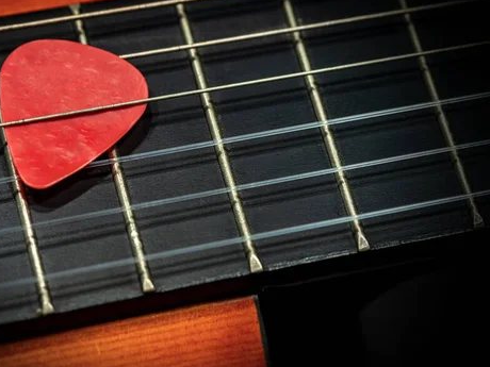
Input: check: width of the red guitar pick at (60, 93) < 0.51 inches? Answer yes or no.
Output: No.
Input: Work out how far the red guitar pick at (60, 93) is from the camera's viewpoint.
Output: 7.5 inches.
